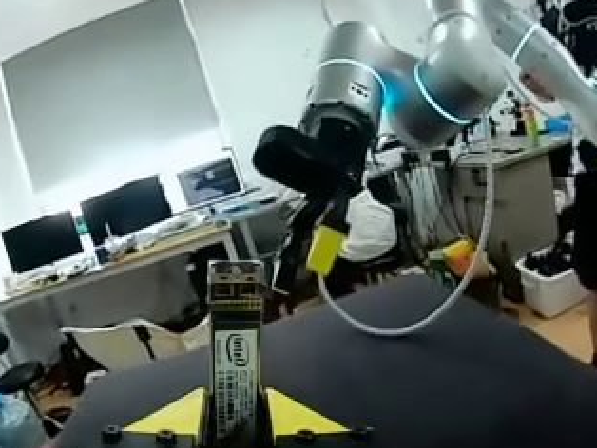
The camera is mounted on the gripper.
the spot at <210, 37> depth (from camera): 112.8 inches.
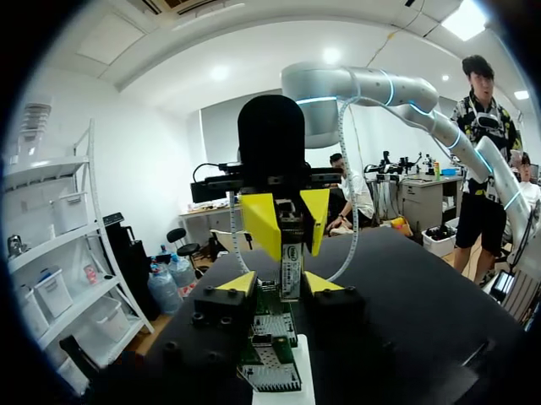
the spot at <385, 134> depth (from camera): 104.7 inches.
